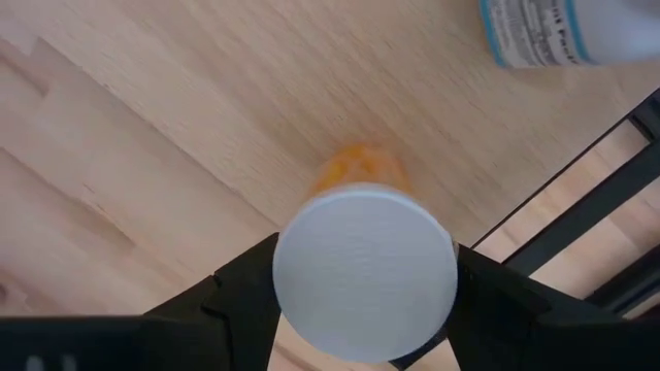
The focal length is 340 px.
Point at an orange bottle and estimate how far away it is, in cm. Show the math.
Location: (363, 257)
Opposite edges: (283, 314), (430, 214)
Size in the image = √((430 - 283)² + (314 - 214)²) = 178 px
Actual size ≈ 4.3 cm
Depth = focal length × actual size / size in the image = 340 × 4.3 / 178 = 8.2 cm
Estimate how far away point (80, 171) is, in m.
0.318
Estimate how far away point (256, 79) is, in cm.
14.0
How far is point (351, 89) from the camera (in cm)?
13.9
